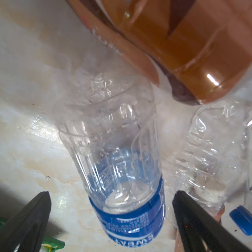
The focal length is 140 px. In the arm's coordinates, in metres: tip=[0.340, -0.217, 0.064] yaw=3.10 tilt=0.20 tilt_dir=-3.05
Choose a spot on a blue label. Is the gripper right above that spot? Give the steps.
Blue label: pixel (132, 224)
Spot straight below the gripper: (98, 148)
Offset right in the image: about 0.014 m
Offset up in the image: about -0.017 m
Image right, in the arm's axes = (cos(yaw), sin(yaw)) = (cos(3.10), sin(3.10)) = (-0.999, 0.042)
Image up, in the arm's axes = (-sin(yaw), cos(yaw)) = (-0.042, -0.999)
Move = offset right * image right + offset up * image up = 0.014 * (-0.999, 0.042) + (-0.017) * (-0.042, -0.999) = (-0.013, 0.018) m
Goal = tip + move = (0.340, -0.217) + (-0.013, 0.018) = (0.327, -0.199) m
Length of the move = sqrt((-0.013)^2 + 0.018^2) = 0.022 m
Lined up (within 0.02 m)? 0.022 >= 0.02, so no
